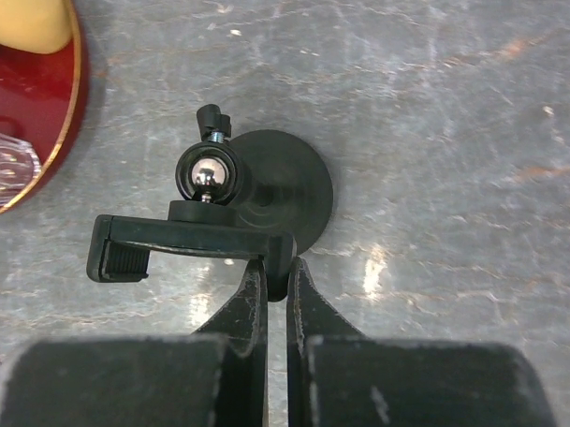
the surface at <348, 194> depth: 12.2 inches
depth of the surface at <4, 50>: 14.0 inches
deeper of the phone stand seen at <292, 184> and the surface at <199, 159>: the phone stand seen at <292, 184>
